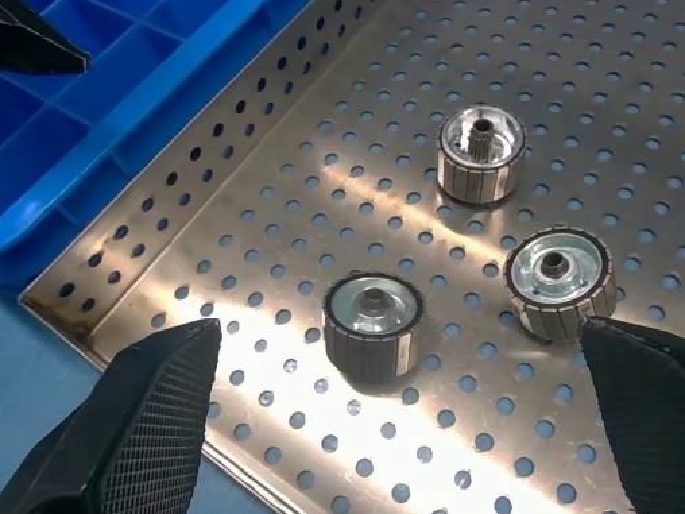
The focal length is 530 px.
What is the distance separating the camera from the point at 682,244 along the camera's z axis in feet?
0.752

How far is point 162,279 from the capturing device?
245mm

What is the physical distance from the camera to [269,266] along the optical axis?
0.801 feet

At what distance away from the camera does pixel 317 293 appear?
236 millimetres

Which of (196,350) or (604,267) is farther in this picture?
(604,267)

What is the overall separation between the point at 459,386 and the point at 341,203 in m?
0.102

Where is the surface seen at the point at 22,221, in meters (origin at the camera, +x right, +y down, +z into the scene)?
(-0.116, -0.013, 0.192)

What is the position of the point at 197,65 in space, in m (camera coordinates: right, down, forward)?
(-0.061, -0.080, 0.225)

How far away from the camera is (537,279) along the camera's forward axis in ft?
0.654

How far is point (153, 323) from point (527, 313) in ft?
0.521

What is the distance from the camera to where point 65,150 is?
26.3 centimetres

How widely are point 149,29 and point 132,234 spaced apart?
0.111 meters

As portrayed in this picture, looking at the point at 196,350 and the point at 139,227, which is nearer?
the point at 196,350

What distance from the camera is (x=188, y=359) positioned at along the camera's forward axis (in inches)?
3.33

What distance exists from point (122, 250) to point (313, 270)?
83 millimetres

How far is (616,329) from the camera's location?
90 millimetres

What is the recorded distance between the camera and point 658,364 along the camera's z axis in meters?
0.077

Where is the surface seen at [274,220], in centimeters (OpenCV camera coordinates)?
(-3.2, -1.7, 25.6)

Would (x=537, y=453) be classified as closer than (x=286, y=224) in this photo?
Yes

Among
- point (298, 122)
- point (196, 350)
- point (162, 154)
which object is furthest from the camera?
point (298, 122)

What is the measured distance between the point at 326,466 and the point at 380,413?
0.029m

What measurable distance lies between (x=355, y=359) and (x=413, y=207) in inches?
3.45

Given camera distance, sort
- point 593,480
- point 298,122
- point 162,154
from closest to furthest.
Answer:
point 593,480
point 162,154
point 298,122
